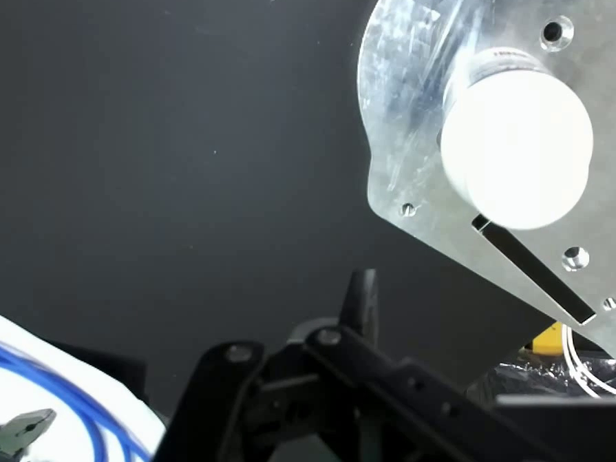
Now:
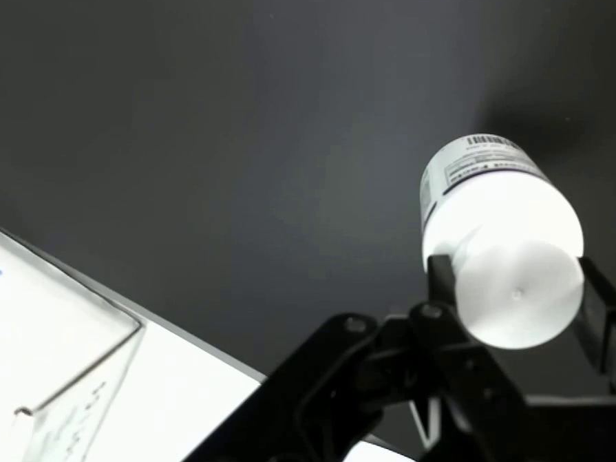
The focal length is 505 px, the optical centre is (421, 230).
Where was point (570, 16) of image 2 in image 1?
out of view
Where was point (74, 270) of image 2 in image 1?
out of view
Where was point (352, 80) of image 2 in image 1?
out of view
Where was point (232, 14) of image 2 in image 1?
out of view
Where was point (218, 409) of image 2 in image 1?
out of view
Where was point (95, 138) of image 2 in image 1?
out of view
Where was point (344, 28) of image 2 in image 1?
out of view
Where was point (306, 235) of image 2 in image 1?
out of view
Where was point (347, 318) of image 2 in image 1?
on the gripper
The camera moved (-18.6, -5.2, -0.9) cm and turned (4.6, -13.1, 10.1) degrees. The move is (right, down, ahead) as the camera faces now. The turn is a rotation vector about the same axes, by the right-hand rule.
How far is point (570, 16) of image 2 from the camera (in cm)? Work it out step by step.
Same point in image 1: out of view, so can't triangulate
Depth by eye ≈ 26.4 cm
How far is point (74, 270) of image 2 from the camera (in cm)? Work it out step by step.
Same point in image 1: out of view, so can't triangulate
Depth by eye ≈ 39.5 cm
